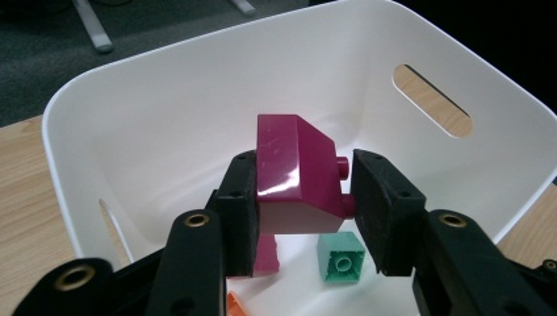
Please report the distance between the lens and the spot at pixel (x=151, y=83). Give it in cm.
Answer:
17.5 centimetres
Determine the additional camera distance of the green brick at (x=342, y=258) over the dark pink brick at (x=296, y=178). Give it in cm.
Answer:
14.3 centimetres
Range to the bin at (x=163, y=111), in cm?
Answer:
19.6 centimetres
